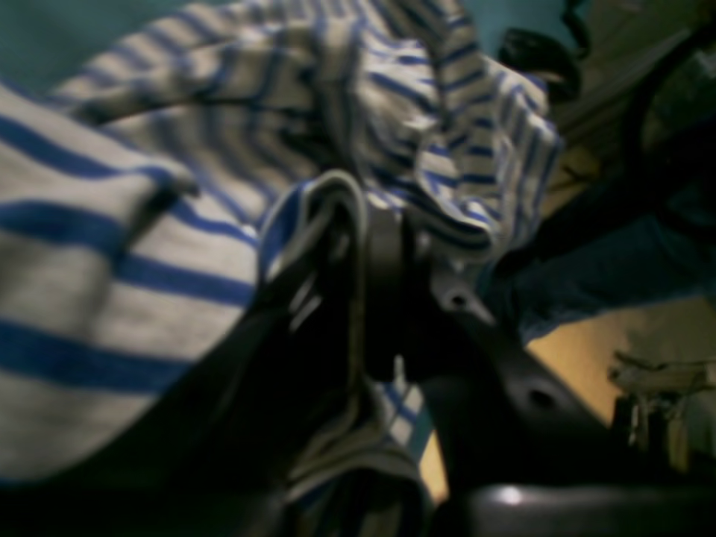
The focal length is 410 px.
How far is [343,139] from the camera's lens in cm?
20.4

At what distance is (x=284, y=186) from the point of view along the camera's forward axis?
7.84 inches

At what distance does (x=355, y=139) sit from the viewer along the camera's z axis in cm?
20.3

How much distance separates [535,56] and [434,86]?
0.652ft

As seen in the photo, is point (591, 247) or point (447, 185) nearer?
point (447, 185)

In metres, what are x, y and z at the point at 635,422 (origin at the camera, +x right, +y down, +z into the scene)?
(1.014, 0.563, 1.423)

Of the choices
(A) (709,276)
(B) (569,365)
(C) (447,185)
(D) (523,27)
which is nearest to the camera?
(C) (447,185)

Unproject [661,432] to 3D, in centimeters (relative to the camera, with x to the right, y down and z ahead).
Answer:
(110.9, 60.2, 141.5)

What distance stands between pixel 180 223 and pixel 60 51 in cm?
9.4

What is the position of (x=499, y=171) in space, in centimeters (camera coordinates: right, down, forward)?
(8.6, -6.0, 24.4)

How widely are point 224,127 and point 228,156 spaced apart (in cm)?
1.2

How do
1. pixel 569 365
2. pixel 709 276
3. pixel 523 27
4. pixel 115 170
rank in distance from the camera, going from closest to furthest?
pixel 115 170
pixel 523 27
pixel 709 276
pixel 569 365

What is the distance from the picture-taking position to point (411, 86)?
9.24 inches

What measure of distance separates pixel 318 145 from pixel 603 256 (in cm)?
63.9

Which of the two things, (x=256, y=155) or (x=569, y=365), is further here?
(x=569, y=365)

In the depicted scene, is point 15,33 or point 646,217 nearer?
point 15,33

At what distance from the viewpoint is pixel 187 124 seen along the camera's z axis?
0.17 metres

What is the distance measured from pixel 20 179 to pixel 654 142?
78.2 cm

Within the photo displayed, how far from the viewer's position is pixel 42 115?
137 mm

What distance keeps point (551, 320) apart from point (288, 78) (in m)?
0.69

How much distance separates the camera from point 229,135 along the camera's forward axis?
184 mm

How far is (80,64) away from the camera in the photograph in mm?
174

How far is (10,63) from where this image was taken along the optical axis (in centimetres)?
16.0
